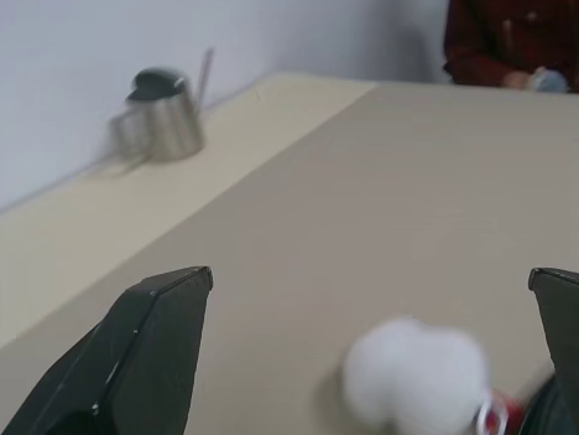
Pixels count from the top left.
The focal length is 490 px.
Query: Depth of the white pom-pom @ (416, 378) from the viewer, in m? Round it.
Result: about 0.22 m
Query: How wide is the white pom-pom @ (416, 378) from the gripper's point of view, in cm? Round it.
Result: about 7 cm
